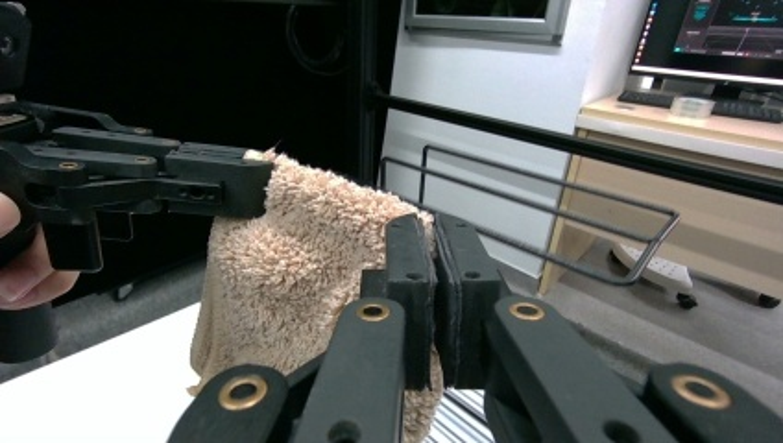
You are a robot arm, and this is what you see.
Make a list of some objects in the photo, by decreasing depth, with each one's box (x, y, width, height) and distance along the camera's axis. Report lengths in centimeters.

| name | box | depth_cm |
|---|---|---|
| white power strip | [611, 244, 82, 49] | 157.2 |
| black metal rack | [349, 0, 434, 284] | 147.3 |
| computer monitor | [630, 0, 153, 96] | 127.5 |
| black keyboard | [617, 90, 166, 34] | 122.4 |
| wooden desk | [539, 98, 244, 199] | 112.3 |

